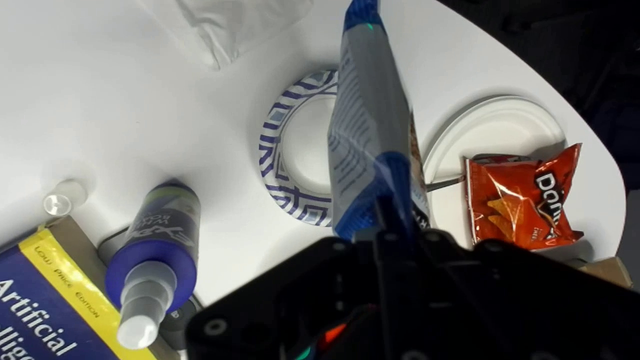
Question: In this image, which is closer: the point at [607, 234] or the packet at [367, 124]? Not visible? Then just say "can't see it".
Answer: packet at [367, 124]

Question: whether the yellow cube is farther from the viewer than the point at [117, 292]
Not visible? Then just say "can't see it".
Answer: can't see it

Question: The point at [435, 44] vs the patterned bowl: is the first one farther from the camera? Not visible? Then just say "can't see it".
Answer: Yep

